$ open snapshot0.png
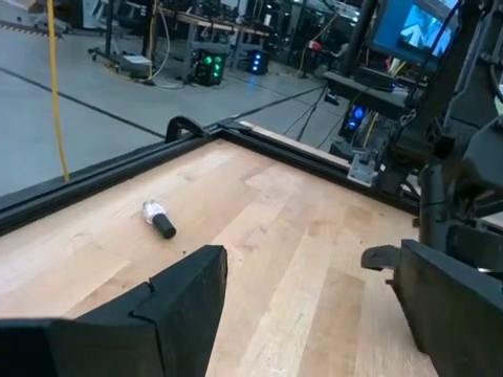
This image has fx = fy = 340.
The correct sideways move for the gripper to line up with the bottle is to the left.
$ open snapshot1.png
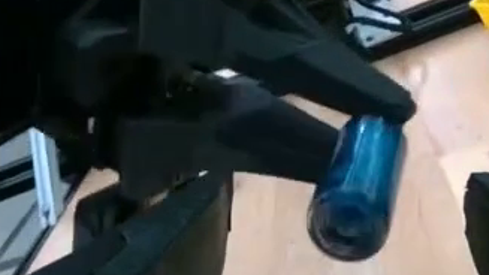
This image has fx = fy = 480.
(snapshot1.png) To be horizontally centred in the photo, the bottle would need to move left.
